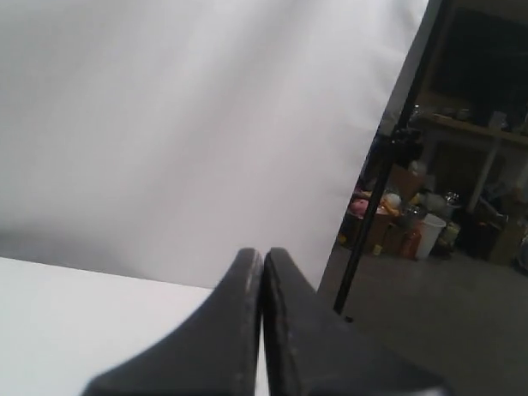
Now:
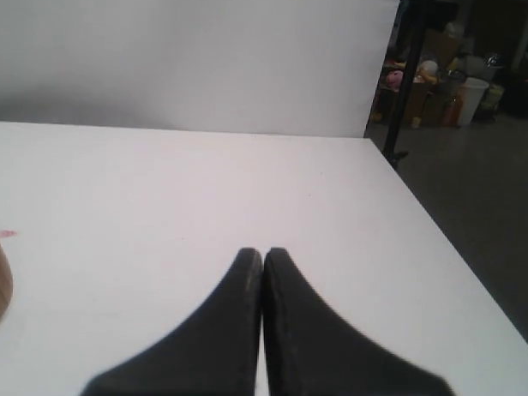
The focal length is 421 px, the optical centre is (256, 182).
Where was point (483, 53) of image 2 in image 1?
[443, 192]
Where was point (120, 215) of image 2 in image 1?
[76, 385]
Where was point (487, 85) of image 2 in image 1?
[444, 224]
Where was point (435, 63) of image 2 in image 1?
[398, 197]
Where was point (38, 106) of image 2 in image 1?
[21, 243]
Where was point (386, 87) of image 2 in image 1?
[351, 213]
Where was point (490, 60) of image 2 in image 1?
[449, 199]
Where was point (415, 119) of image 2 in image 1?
[376, 247]
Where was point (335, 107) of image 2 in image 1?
hidden
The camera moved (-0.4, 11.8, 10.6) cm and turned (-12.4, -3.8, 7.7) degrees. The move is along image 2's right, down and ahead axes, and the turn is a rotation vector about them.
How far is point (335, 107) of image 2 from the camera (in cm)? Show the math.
Match in image 1: hidden, so can't triangulate
Estimated depth: about 72.5 cm
